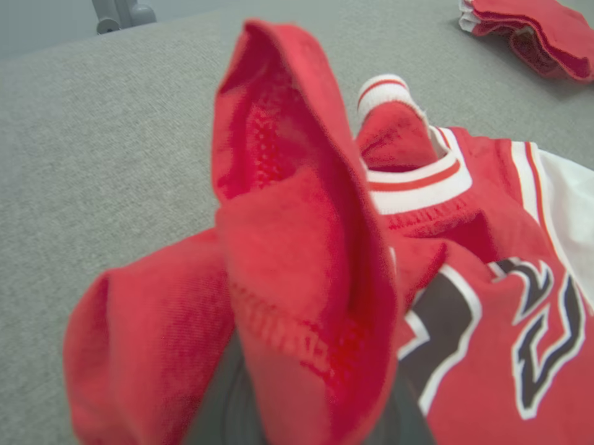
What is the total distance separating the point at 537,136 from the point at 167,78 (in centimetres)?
28.5

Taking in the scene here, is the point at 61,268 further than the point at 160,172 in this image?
No

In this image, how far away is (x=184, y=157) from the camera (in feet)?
0.537

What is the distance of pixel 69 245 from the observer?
13.0 centimetres

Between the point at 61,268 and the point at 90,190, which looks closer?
the point at 61,268

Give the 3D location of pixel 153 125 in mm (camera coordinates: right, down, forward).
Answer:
(-83, -57, 174)

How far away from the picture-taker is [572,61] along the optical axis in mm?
252

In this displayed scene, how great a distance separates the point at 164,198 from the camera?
149 millimetres

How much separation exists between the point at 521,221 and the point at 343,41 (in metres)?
0.219

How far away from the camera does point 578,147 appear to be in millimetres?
243

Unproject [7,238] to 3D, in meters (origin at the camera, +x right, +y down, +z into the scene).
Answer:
(-0.126, 0.007, 0.128)

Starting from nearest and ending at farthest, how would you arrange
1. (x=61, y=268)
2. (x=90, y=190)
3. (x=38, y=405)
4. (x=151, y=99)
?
(x=38, y=405) → (x=61, y=268) → (x=90, y=190) → (x=151, y=99)

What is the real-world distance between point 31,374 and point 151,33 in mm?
246

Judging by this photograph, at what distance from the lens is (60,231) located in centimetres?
13.3

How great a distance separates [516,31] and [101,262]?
41.2 centimetres

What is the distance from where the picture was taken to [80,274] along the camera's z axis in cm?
12.5

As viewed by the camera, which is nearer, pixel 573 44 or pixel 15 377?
pixel 15 377

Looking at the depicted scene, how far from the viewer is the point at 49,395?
103 mm

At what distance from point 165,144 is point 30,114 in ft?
0.281

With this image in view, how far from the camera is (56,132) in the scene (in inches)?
6.42

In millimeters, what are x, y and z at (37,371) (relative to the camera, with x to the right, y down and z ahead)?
(-93, 54, 106)

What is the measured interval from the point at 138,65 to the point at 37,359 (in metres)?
0.191

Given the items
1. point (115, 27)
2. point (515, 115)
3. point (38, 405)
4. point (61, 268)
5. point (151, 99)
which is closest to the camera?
point (38, 405)
